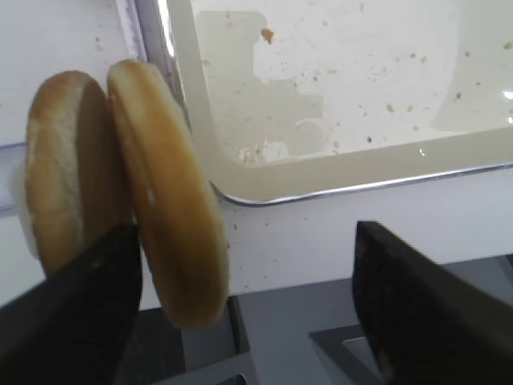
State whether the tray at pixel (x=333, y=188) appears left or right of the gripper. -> right
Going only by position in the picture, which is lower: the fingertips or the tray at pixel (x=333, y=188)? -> the fingertips
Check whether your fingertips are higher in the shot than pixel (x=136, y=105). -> no
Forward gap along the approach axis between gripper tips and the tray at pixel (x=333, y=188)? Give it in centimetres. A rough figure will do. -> 7 cm
